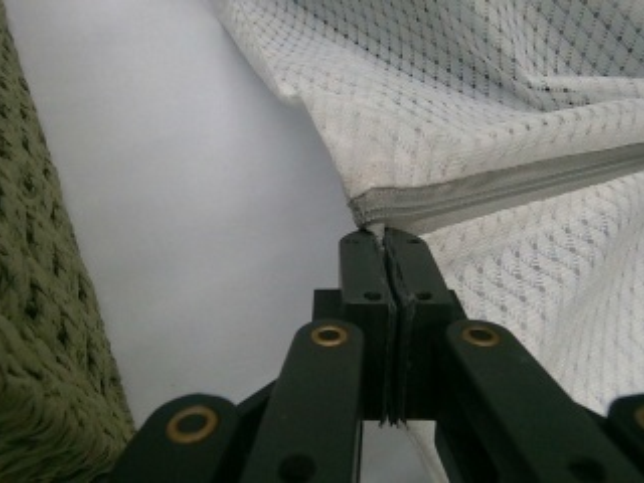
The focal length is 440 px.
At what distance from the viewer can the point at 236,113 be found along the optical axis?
8.40 inches

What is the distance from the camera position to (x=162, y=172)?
189 millimetres

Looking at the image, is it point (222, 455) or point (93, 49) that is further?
point (93, 49)

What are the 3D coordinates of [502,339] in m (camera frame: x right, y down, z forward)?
(0.029, 0.016, 0.070)

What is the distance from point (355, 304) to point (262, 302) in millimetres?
82

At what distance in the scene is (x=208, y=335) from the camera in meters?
0.148

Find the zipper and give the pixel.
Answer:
(522, 182)

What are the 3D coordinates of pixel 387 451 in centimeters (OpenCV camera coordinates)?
(2.0, 6.3, 12.9)

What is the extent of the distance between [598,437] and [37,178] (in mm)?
159

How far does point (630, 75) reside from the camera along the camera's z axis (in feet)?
0.613

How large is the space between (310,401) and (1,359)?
46 millimetres

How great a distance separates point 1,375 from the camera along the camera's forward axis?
0.209 ft

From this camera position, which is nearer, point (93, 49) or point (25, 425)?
point (25, 425)

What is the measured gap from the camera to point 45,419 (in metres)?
0.074

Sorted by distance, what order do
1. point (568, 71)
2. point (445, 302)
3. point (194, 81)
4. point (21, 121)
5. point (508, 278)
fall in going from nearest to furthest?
point (445, 302)
point (508, 278)
point (21, 121)
point (568, 71)
point (194, 81)

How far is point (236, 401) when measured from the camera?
5.34 inches

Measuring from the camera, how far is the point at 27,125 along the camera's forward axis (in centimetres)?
16.7

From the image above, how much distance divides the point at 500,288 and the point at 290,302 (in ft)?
0.231
